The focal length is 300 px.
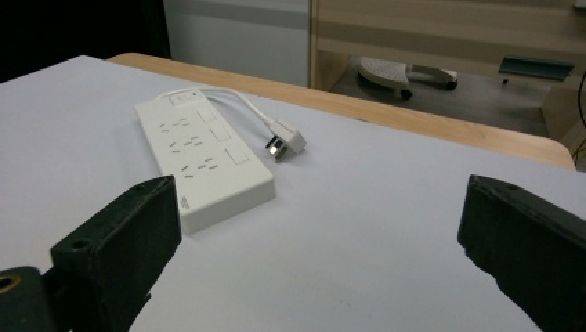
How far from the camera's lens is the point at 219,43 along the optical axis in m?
1.696

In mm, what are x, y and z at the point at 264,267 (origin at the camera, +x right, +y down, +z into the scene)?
(-21, 76, 225)

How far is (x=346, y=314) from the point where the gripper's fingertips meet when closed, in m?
0.128

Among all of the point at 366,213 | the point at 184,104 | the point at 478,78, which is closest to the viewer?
the point at 366,213

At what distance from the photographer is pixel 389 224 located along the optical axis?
255mm

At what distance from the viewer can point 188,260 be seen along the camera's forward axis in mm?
230

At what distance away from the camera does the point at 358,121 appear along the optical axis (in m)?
0.386

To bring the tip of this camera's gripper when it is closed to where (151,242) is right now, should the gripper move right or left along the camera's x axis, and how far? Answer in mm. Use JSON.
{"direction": "left", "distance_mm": 45}

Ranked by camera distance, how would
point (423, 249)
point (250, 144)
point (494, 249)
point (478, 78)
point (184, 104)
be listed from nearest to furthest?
point (494, 249) → point (423, 249) → point (250, 144) → point (184, 104) → point (478, 78)

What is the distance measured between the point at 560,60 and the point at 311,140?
1.251 metres

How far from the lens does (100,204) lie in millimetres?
278

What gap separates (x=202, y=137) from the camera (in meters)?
0.316

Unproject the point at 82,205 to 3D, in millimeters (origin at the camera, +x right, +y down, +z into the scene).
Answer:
(-194, 37, 276)

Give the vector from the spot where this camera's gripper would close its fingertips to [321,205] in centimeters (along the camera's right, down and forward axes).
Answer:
(1.7, 3.0, 16.2)

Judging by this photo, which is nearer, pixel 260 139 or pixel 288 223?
pixel 288 223

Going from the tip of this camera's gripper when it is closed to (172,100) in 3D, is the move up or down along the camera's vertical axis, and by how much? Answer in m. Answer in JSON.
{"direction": "up", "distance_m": 0.089}

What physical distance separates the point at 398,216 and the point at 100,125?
1.230ft

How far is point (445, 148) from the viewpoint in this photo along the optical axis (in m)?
0.339

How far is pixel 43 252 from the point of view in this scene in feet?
0.776

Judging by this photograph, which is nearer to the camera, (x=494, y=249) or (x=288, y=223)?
(x=494, y=249)

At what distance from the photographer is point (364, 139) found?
1.165ft

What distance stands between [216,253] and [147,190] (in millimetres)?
167

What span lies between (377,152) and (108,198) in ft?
0.912

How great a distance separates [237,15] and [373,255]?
160.2cm

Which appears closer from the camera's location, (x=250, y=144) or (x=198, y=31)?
(x=250, y=144)

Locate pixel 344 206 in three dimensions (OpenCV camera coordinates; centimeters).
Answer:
(4.7, 3.7, 27.2)

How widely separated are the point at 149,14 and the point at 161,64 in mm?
1019
